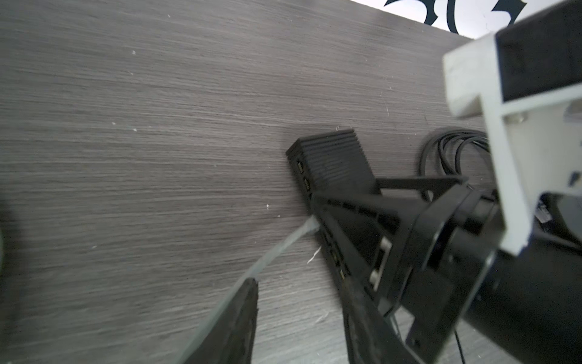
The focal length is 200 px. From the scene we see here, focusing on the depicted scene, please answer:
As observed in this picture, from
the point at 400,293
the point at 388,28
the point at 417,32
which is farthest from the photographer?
the point at 417,32

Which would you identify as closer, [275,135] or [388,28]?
[275,135]

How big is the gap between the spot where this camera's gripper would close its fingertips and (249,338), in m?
0.025

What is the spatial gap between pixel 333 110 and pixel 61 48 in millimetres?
248

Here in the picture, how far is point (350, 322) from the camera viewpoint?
7.0cm

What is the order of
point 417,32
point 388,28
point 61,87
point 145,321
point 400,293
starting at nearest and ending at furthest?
point 400,293 → point 145,321 → point 61,87 → point 388,28 → point 417,32

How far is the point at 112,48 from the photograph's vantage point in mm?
180

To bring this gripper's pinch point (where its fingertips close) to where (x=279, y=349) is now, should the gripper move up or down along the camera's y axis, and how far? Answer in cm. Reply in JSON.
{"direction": "down", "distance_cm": 6.8}

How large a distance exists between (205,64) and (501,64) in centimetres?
22.1

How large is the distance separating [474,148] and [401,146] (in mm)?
133

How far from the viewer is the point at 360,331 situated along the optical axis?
6.3 centimetres

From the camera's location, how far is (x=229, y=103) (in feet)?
0.648

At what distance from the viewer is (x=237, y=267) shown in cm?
15.5

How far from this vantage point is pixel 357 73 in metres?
0.267

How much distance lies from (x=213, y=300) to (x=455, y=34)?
0.545 meters

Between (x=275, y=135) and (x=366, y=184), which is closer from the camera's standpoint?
(x=366, y=184)

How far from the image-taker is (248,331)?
0.082 metres

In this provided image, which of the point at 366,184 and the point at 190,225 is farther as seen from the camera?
the point at 366,184

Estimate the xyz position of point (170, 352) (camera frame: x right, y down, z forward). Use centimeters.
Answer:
(-8.1, 10.6, 12.9)

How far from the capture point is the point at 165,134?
170mm

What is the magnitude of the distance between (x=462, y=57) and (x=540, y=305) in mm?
102

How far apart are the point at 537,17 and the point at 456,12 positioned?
17.43 inches

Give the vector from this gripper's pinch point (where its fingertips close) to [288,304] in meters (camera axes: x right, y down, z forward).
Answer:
(-0.007, 0.044, 0.064)

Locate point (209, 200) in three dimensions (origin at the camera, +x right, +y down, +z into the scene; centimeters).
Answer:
(-7.1, 2.0, 16.4)

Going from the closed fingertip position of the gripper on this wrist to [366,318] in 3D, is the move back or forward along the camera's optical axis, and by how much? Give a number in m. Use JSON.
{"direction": "back", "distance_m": 0.030}

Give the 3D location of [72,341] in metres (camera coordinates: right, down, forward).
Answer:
(-0.131, 0.091, 0.118)

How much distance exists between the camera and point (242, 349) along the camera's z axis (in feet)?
0.242
